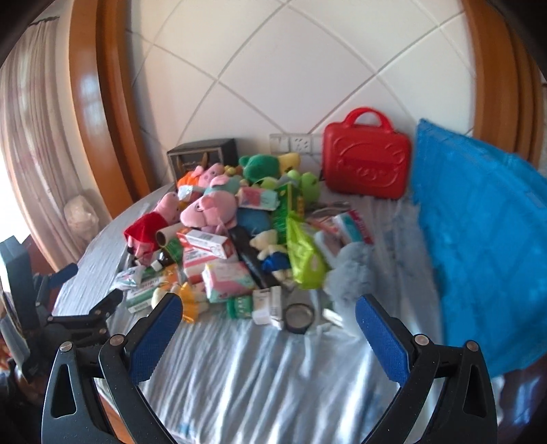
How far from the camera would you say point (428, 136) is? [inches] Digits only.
13.4
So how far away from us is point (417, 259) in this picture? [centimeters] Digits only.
42.0
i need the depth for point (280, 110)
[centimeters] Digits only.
69.1
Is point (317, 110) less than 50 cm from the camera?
nope
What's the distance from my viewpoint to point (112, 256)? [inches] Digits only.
21.2
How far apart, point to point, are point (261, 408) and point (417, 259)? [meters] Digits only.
0.460
